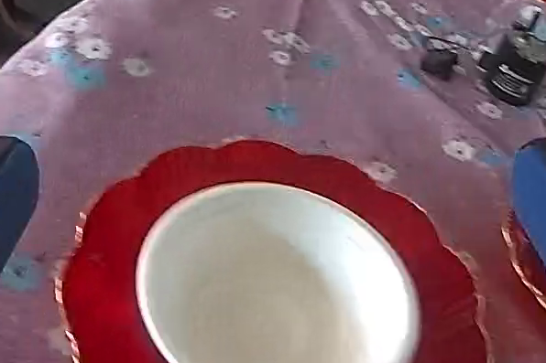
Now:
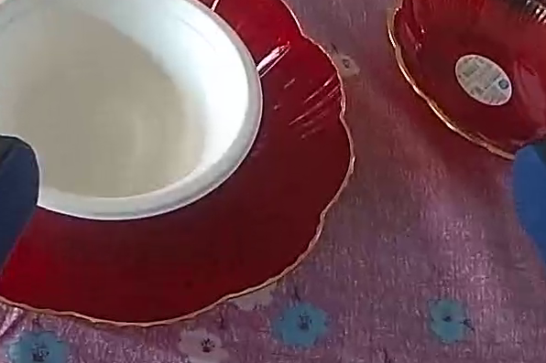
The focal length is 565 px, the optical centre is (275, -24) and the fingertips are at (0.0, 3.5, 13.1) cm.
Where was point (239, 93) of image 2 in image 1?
[401, 310]
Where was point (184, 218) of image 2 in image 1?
out of view
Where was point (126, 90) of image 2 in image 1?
[294, 298]
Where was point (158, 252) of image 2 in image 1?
out of view
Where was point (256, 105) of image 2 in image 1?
[415, 322]
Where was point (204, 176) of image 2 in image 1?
out of view
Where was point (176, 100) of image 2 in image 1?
[339, 310]
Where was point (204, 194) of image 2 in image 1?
out of view
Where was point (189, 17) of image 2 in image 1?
[351, 232]
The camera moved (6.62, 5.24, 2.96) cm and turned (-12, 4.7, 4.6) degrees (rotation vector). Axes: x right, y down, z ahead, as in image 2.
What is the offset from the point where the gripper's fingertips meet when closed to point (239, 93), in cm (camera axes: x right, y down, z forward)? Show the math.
Match in image 1: (401, 310)
Lens distortion: too large to triangulate
Estimated depth ≈ 23.9 cm
Right of the camera = (x - centre x) · depth / focal length = (239 - 275) · 23.9 / 565 = -1.5 cm
Down from the camera = (y - centre y) · depth / focal length = (93 - (-24)) · 23.9 / 565 = 4.9 cm
From the fingertips = (right, down, depth) - fingertips = (-1.5, 4.9, 23.9) - (0.0, 3.5, 13.1) = (-1.5, 1.4, 10.8) cm
Would the fingertips close on that exact spot? no
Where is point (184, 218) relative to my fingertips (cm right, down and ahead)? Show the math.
Match in image 1: out of view, so can't triangulate
Estimated depth ≈ 18.9 cm
Right of the camera ≈ -3.3 cm
Down from the camera ≈ 8.8 cm
From the fingertips = (right, down, depth) - fingertips = (-3.3, 8.8, 18.9) - (0.0, 3.5, 13.1) = (-3.3, 5.3, 5.8) cm
Would the fingertips close on that exact spot? no
